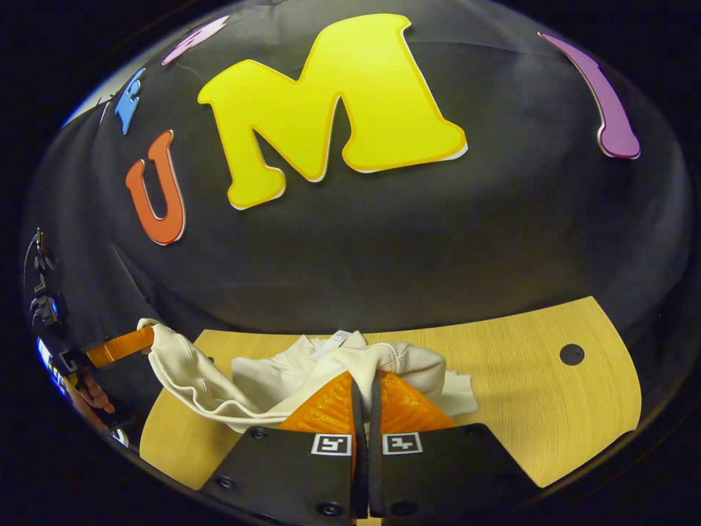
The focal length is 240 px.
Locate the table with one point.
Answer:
(539,416)

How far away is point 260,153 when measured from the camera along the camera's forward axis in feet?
0.944

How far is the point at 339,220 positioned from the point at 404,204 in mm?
96

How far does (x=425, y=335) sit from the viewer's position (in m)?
0.430

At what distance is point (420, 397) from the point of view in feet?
0.308

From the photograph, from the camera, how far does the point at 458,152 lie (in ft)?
0.754

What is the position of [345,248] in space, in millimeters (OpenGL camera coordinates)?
(-9, 25, -359)

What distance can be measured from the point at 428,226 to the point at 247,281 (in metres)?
0.378

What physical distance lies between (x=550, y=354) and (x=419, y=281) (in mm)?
298

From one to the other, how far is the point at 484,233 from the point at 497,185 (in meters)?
0.082

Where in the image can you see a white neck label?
[332, 345]

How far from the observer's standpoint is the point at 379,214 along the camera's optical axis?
1.017ft

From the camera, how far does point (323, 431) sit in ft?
0.229

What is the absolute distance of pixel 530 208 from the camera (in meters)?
0.244

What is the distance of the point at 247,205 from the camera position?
350mm

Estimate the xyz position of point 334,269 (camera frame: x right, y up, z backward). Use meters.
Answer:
(-0.026, -0.013, -0.390)

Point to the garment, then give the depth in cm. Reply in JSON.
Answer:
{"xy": [262, 383], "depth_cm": 40.4}

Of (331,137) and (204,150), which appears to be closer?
(331,137)

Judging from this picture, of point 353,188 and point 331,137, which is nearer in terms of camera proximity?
point 331,137
